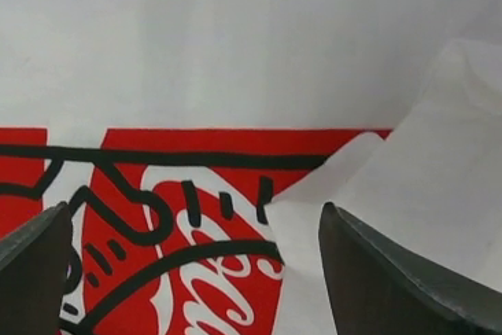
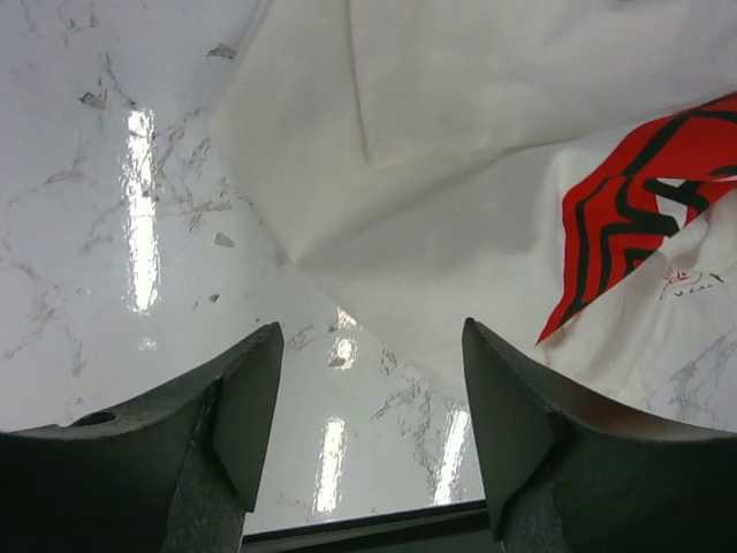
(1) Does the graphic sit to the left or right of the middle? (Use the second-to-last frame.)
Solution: left
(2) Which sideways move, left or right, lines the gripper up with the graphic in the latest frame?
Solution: right
